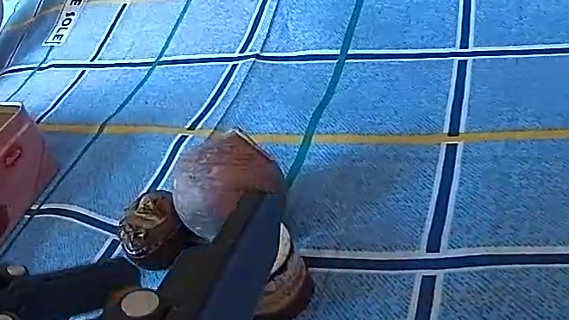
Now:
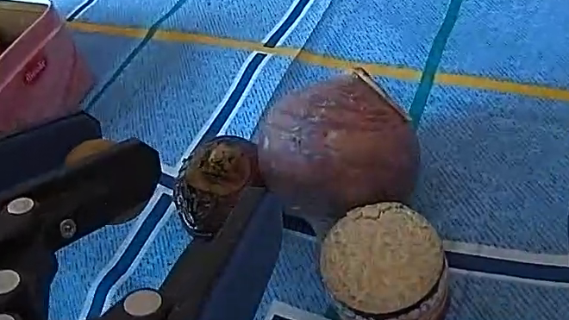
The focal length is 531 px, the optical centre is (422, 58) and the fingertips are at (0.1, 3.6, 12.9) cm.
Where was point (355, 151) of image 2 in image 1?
[230, 180]
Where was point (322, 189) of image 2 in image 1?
[210, 211]
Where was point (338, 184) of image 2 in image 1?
[220, 206]
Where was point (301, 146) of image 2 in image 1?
[196, 181]
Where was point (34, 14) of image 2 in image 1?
[8, 114]
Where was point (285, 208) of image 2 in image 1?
[193, 228]
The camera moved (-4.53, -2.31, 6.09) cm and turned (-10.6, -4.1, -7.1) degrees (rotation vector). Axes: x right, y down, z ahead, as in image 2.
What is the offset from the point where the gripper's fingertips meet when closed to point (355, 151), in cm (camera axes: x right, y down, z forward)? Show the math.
Same point in image 1: (230, 180)
Lens distortion: too large to triangulate
Depth ≈ 14.3 cm
Right of the camera = (x − centre x) × depth / focal length = (355 − 422) × 14.3 / 531 = -1.8 cm
Down from the camera = (y − centre y) × depth / focal length = (151 − 58) × 14.3 / 531 = 2.5 cm
From the fingertips = (right, down, depth) − fingertips = (-1.8, 2.5, 14.3) − (0.1, 3.6, 12.9) = (-1.9, -1.1, 1.4) cm
Between the fingers? no
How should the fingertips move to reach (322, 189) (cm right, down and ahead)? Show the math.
Same point in image 1: (210, 211)
Lens distortion: too large to triangulate
Depth ≈ 14.1 cm
Right of the camera ≈ -2.8 cm
Down from the camera ≈ 3.6 cm
From the fingertips = (right, down, depth) − fingertips = (-2.8, 3.6, 14.1) − (0.1, 3.6, 12.9) = (-2.9, 0.0, 1.2) cm
Between the fingers? maybe
